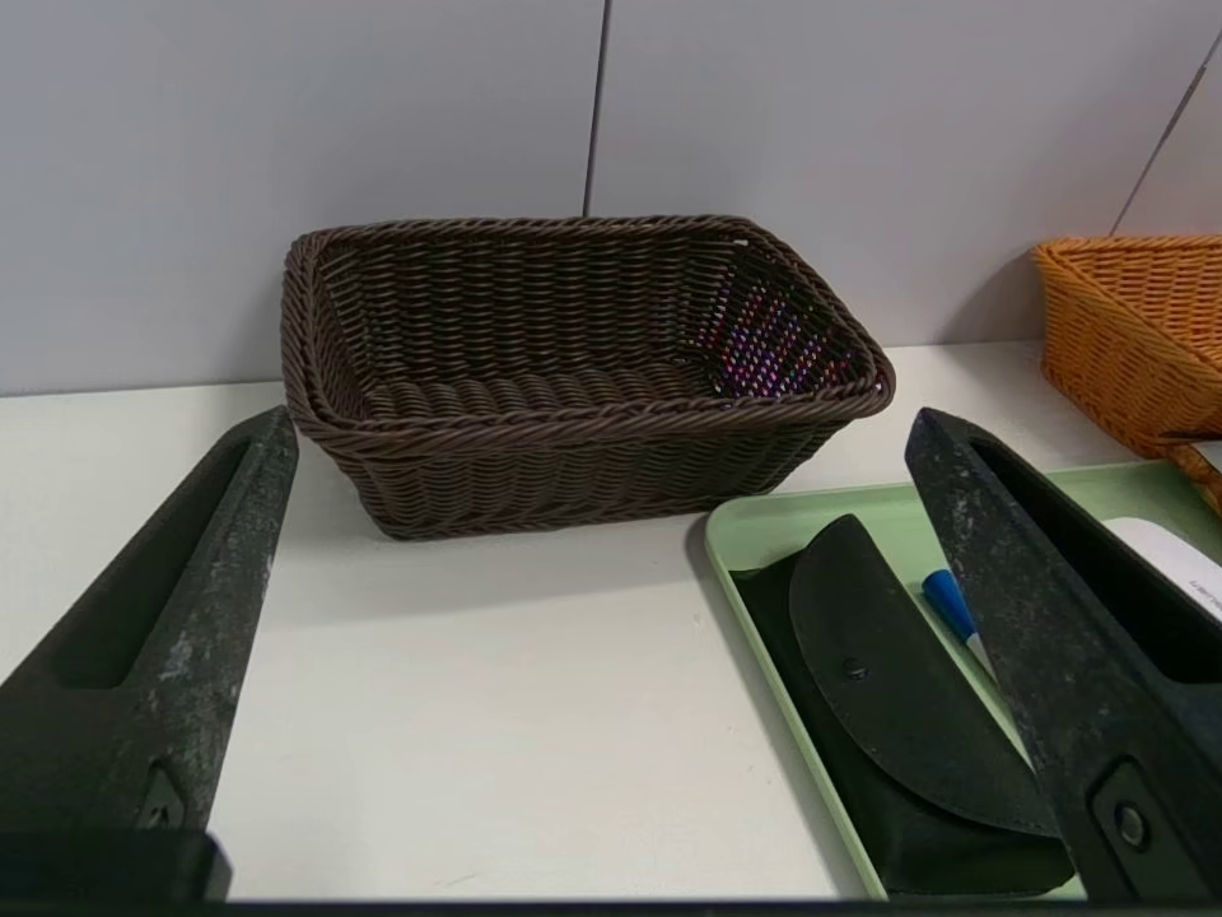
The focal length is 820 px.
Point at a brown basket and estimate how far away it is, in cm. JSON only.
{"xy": [561, 371], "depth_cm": 54.7}
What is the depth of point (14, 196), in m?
0.441
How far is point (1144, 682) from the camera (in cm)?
7.2
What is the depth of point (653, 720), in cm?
36.1
